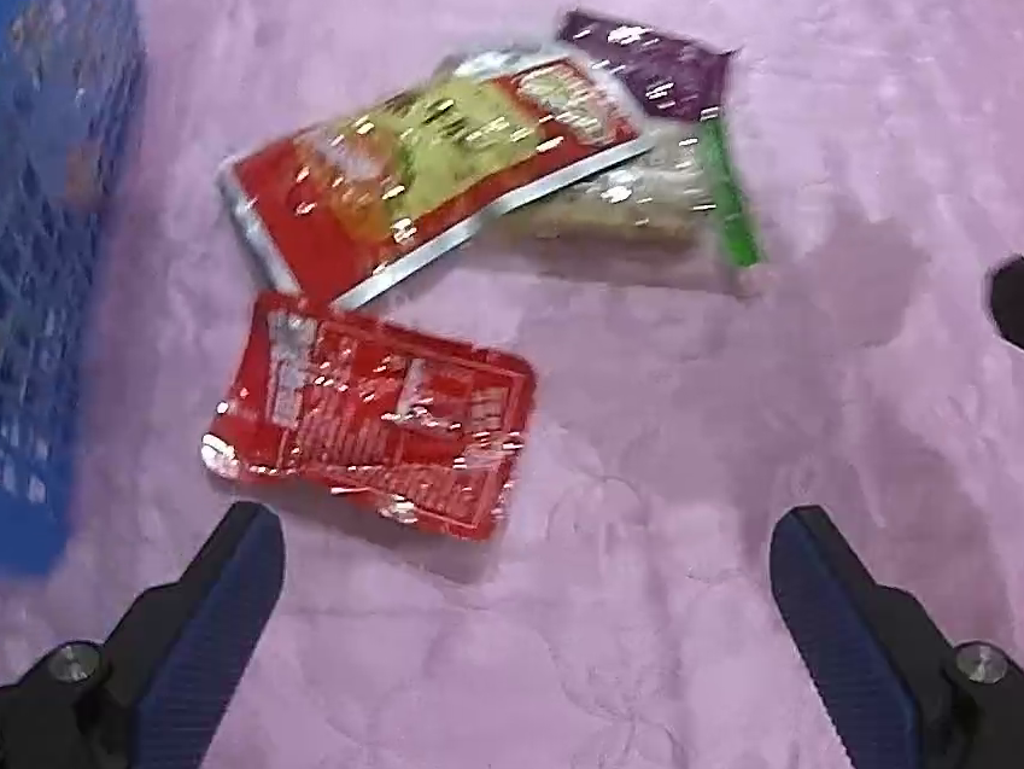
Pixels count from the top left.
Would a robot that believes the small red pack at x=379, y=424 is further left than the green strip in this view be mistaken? no
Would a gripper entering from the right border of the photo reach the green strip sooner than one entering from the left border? yes
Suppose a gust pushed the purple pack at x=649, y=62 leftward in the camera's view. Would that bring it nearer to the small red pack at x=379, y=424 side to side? yes
